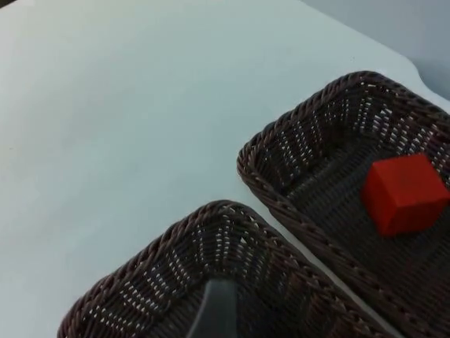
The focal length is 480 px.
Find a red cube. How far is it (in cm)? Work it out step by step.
Location: (405, 196)
Edges: (397, 157), (412, 231)
Size in the image = √((412 − 397)² + (231 − 157)²) = 76 px
Actual size ≈ 6.8 cm
Distance = focal length × actual size / size in the image = 480 × 6.8 / 76 = 42.9 cm
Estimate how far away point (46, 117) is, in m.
0.571
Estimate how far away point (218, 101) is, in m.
0.573
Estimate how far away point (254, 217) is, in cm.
40.8
